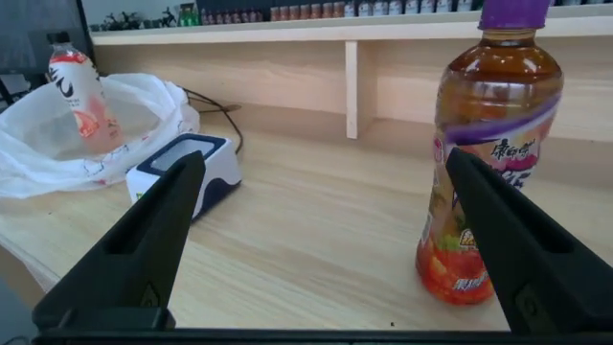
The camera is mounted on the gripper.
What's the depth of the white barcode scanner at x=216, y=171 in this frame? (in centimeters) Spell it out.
forty centimetres
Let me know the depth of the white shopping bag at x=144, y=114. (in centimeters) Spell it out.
sixty-five centimetres
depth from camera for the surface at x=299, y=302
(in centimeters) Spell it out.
twenty-eight centimetres
